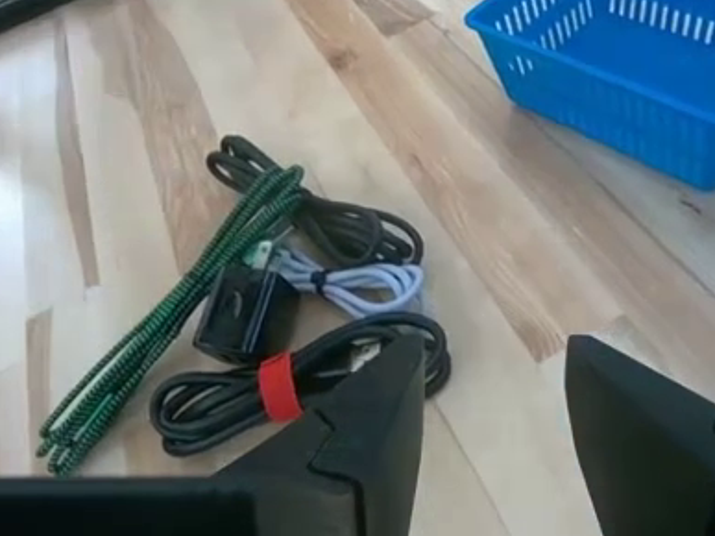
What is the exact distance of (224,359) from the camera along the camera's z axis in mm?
276

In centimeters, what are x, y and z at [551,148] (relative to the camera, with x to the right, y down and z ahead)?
(10.4, -6.4, 30.8)

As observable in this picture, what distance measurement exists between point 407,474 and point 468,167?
0.254 m

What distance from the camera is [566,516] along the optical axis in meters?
0.208

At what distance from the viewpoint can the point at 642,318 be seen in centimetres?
23.9

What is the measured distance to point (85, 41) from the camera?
21.31 inches

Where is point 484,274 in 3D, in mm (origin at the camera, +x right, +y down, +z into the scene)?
(60, 3, 277)

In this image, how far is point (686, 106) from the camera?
0.223 meters

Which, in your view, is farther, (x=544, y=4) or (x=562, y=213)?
(x=544, y=4)

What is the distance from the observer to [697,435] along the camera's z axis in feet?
0.207

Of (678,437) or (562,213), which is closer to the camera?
(678,437)

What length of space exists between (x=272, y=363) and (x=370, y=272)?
58 mm

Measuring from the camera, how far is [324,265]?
0.302 metres

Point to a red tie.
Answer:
(276,387)

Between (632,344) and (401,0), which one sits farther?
(401,0)

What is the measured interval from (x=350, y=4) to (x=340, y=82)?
0.092 m

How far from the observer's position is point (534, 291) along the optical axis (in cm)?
26.3
